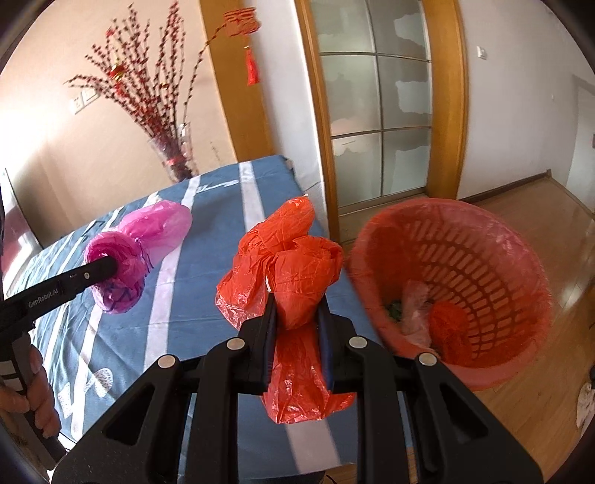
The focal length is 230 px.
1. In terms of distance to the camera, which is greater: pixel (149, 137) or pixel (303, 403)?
When pixel (149, 137) and pixel (303, 403) are compared by camera distance, the farther is pixel (149, 137).
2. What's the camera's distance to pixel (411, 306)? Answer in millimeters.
The image puts pixel (411, 306) at a depth of 337 mm.
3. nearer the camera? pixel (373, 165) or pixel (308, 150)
Measured from the camera, the closer of pixel (373, 165) and pixel (308, 150) is pixel (308, 150).
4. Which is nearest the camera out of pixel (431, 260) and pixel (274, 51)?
Between pixel (431, 260) and pixel (274, 51), the one closer to the camera is pixel (431, 260).
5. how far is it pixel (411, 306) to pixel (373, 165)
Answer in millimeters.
In the real scene, pixel (411, 306) and pixel (373, 165) are separated by 1275 mm, point to point.
